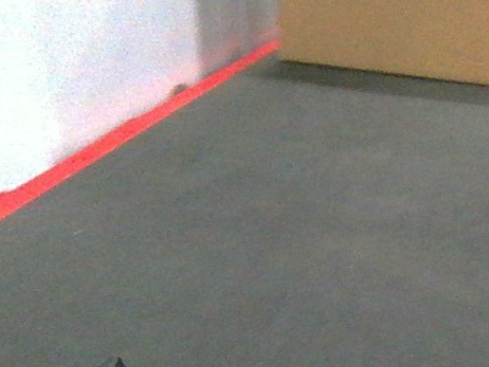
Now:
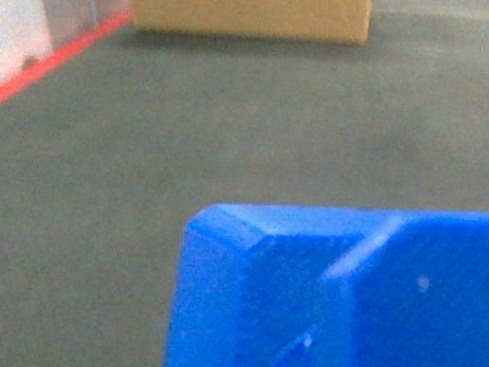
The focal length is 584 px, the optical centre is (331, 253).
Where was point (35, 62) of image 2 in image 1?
[183, 90]
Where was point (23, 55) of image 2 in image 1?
[174, 82]
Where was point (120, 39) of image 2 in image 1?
[265, 70]
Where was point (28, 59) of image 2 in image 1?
[177, 87]
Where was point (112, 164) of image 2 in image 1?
[235, 205]
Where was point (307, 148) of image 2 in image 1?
[433, 206]
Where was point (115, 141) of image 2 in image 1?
[242, 179]
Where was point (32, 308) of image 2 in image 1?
[131, 358]
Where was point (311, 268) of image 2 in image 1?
moved
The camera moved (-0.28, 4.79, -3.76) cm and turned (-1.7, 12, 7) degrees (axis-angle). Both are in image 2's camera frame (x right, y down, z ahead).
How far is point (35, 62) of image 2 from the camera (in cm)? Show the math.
Match in image 1: (183, 90)
Lens distortion: small
Without the rotation = (183, 90) rotated by (1.7, -12, -7) degrees = (19, 85)
Shift in y = 85 − 62 = 23 px
Pixels from centre = 85 − 253 = -168 px
Depth = (focal length × move down − pixels from centre × move ahead) ÷ shift = (584 × 4.79 − (-168) × (-3.76)) ÷ 23 = (2797.36 − 631.68) ÷ 23 = 2165.68 ÷ 23 = 94.2 cm
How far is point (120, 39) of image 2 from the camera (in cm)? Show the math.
Match in image 1: (265, 70)
Lens distortion: small
Without the rotation = (265, 70) rotated by (1.7, -12, -7) degrees = (110, 58)
Shift in y = 58 − 39 = 19 px
Pixels from centre = 58 − 253 = -195 px
Depth = (focal length × move down − pixels from centre × move ahead) ÷ shift = (584 × 4.79 − (-195) × (-3.76)) ÷ 19 = (2797.36 − 733.2) ÷ 19 = 2064.16 ÷ 19 = 108.6 cm
